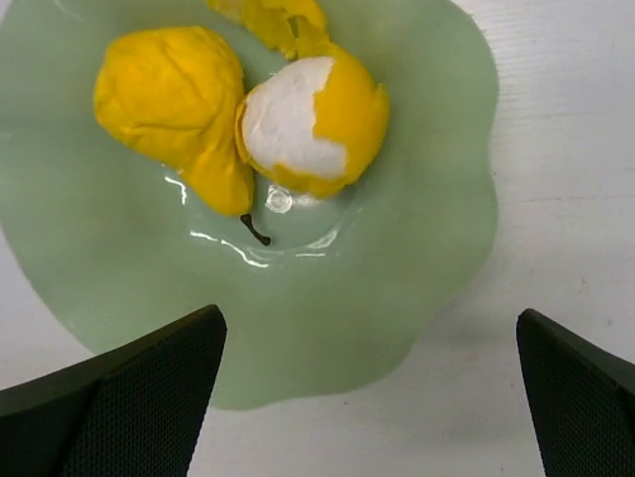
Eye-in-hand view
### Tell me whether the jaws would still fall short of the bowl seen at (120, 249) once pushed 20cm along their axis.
no

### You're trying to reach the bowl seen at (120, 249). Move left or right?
left

